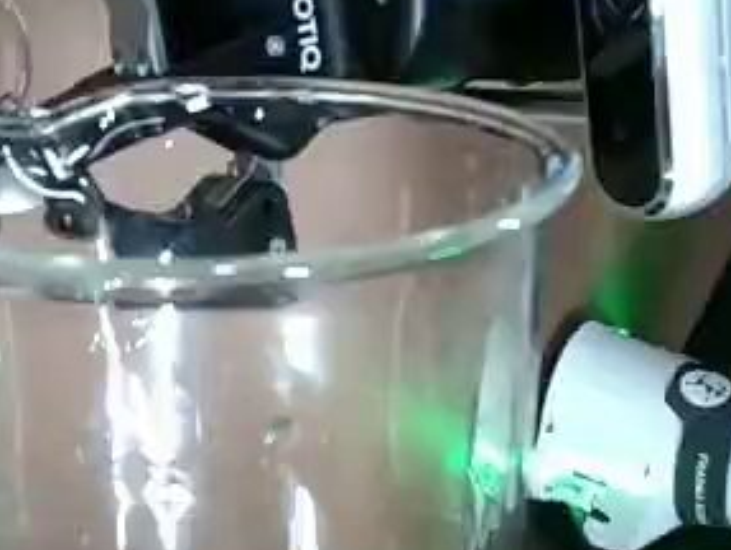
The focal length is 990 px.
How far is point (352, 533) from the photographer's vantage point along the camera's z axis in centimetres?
14.1

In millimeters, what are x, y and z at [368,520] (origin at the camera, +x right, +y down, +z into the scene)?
(0, 34, 141)

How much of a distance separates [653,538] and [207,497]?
2.595 ft

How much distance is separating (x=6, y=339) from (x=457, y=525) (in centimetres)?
6.9

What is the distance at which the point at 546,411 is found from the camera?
81.6 centimetres

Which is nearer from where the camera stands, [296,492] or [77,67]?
[296,492]

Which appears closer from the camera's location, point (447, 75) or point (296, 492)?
point (296, 492)

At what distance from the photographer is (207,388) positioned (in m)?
0.122

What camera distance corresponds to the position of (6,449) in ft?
0.398

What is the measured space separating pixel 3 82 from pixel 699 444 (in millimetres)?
673

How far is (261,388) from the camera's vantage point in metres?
0.124

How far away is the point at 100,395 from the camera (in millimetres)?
120

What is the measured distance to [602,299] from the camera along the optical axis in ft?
2.985

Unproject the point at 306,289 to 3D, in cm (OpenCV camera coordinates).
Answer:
(-0.7, 0.2, 11.6)

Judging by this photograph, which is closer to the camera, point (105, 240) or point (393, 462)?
point (393, 462)

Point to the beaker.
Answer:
(205, 411)

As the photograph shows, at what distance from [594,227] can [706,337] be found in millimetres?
409

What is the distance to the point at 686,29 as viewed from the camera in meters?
0.201
